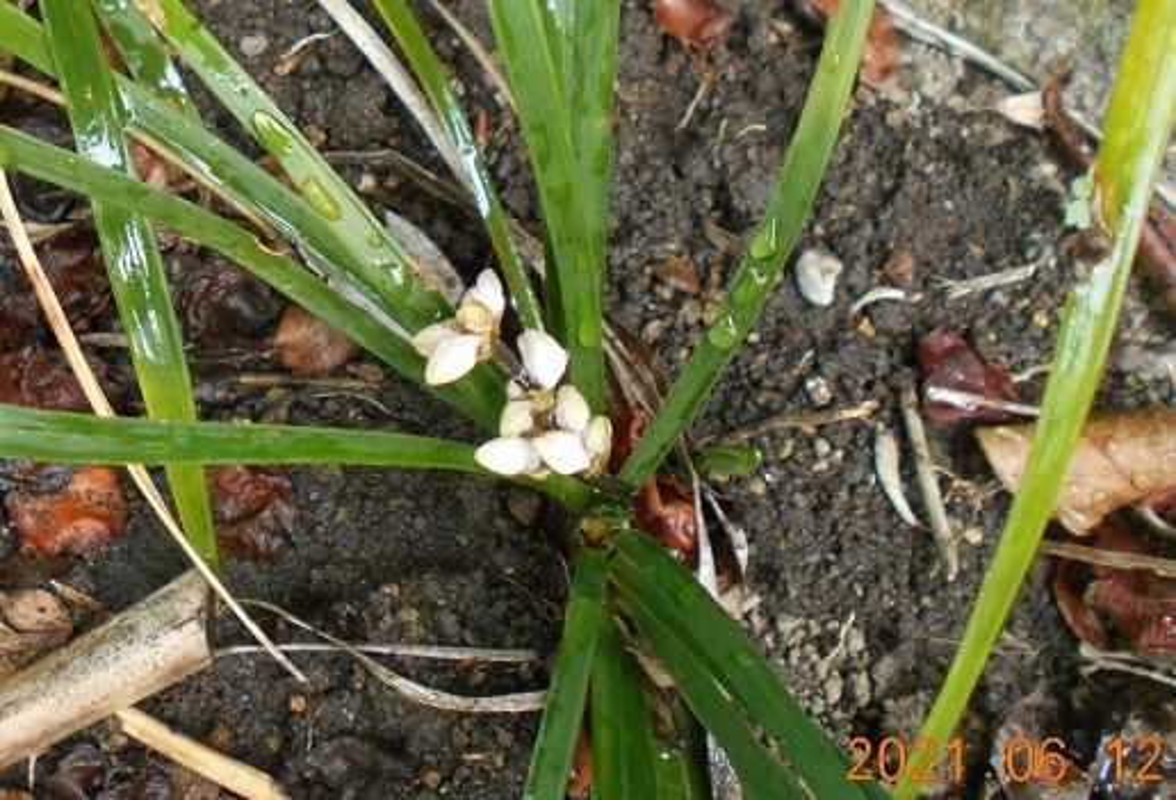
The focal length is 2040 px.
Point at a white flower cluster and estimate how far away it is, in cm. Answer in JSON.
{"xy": [529, 400], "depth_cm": 26.4}
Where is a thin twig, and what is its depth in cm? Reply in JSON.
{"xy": [399, 652], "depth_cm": 29.5}
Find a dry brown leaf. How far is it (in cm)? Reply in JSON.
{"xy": [311, 343], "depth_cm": 30.8}
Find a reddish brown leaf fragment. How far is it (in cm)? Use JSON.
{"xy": [962, 377], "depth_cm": 31.4}
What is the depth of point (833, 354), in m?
0.316
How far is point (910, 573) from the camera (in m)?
0.313
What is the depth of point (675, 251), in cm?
31.8
